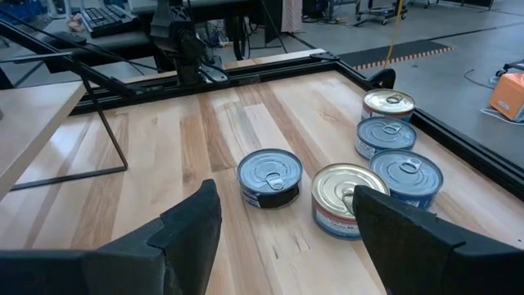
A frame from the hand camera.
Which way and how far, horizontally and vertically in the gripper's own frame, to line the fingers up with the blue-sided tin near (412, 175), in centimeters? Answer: It's 16.9 cm to the right and 9.0 cm down in the gripper's frame.
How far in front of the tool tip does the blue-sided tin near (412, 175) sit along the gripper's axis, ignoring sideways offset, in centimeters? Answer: About 19.6 cm.
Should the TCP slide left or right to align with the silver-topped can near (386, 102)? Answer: Right.
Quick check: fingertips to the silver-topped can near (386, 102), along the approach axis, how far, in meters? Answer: 0.358 m more.
